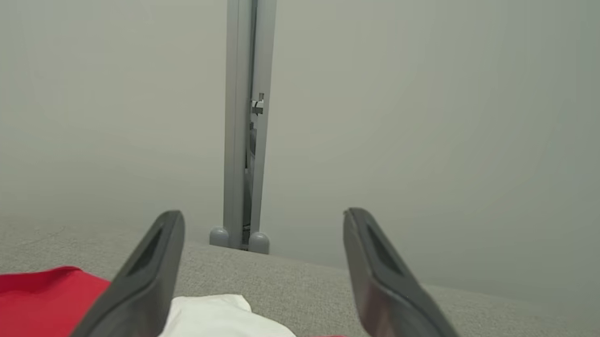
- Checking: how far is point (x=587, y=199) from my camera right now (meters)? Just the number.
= 0.612
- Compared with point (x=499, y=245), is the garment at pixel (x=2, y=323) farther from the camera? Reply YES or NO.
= NO.
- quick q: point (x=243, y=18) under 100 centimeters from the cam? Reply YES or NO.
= YES.
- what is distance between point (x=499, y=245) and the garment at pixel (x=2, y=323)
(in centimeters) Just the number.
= 66.0
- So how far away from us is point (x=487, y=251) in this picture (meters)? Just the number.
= 0.661
